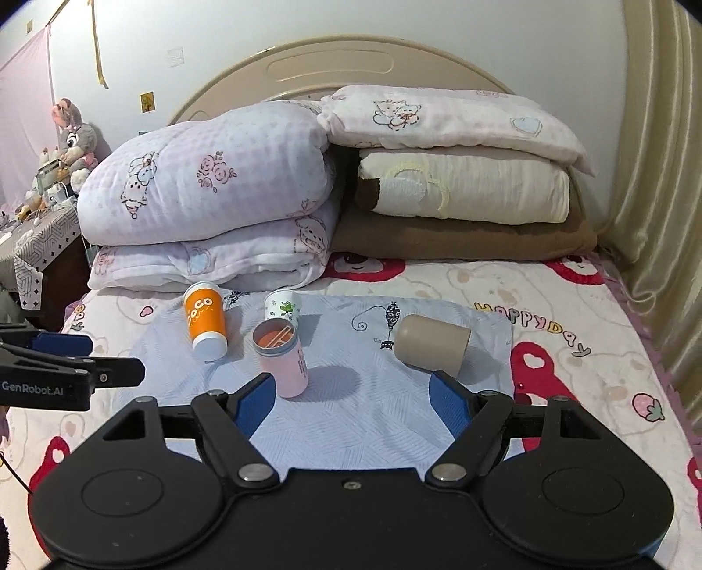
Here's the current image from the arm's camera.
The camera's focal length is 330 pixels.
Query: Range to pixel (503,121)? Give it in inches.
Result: 21.7 inches
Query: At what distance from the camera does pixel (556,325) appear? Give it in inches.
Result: 21.8 inches
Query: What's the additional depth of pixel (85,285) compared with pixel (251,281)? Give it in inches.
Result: 17.2 inches
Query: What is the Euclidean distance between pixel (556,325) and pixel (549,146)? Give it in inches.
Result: 14.8 inches
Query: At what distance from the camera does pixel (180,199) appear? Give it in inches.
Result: 21.6 inches
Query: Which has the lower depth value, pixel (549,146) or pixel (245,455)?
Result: pixel (245,455)
